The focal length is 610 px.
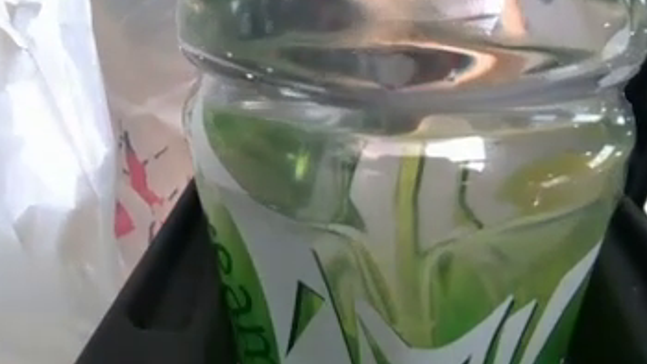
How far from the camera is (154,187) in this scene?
1.318 feet

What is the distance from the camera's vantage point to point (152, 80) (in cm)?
37.6

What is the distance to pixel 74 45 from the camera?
0.140 metres

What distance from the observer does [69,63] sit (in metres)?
0.139

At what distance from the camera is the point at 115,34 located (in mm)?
337

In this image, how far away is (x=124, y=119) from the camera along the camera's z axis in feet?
1.263

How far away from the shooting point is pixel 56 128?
5.40 inches

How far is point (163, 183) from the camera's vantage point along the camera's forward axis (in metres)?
0.405

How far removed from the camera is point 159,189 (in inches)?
15.82
